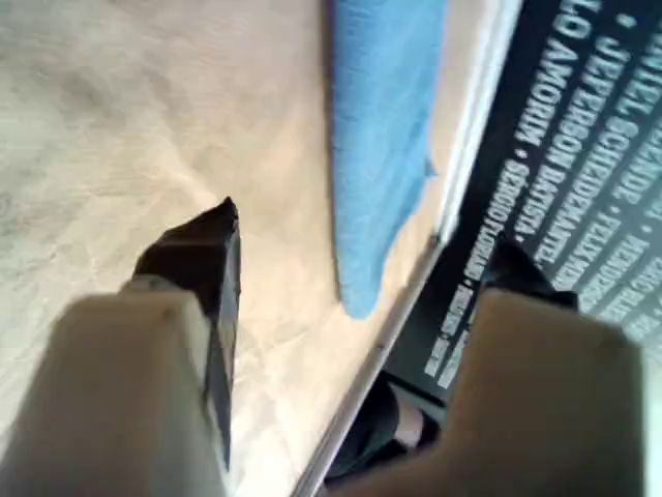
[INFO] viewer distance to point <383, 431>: 69.2 cm
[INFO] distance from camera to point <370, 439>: 68.2 cm
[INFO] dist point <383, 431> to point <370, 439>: 2.1 cm
